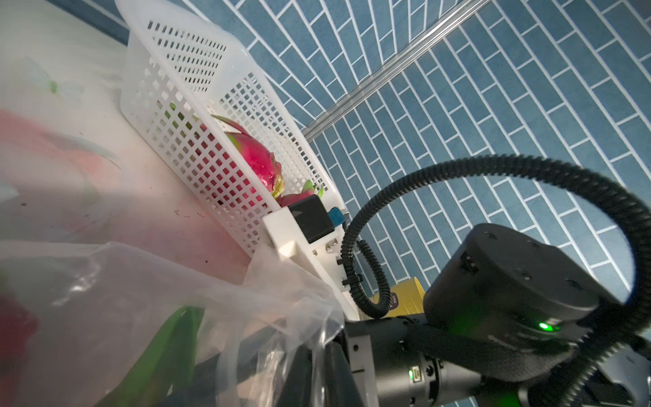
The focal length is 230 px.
[request] Project the fingertip-to-white basket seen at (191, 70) vector onto the approach axis: how long is it? Reply in plain English.
[reply] 32.1 centimetres in the pointing direction.
[request] How far is the white basket laterally from where the fingertips are? Reply in plain English.
[reply] Estimate: 18.3 centimetres left.
